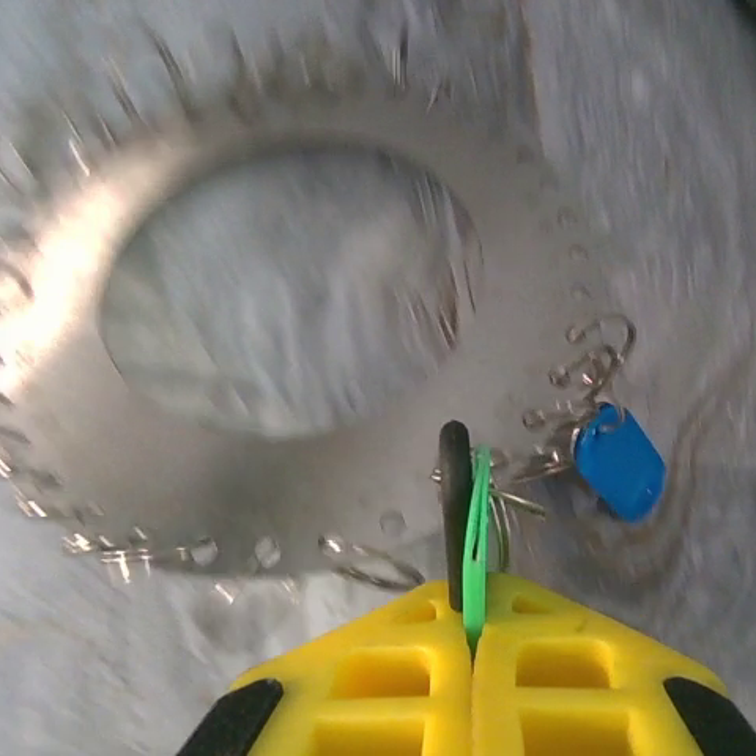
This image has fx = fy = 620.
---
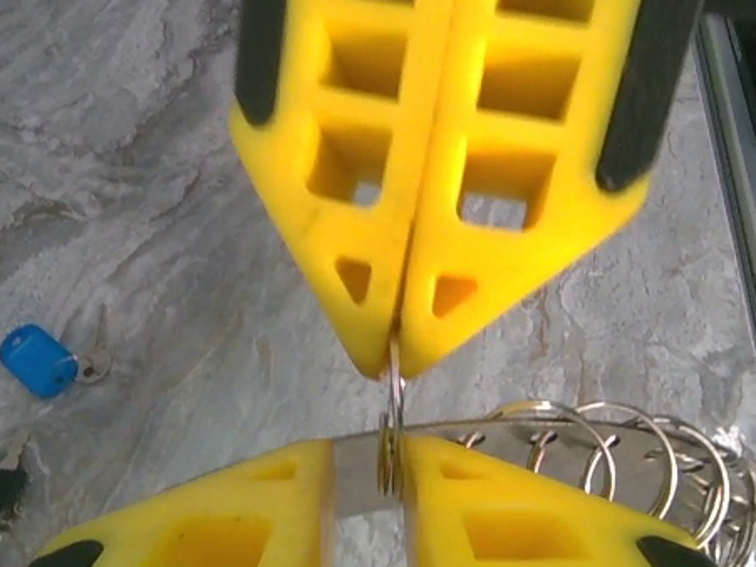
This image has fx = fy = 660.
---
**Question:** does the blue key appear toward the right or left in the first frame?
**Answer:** Right

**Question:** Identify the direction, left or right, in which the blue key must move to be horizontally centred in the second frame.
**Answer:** Right

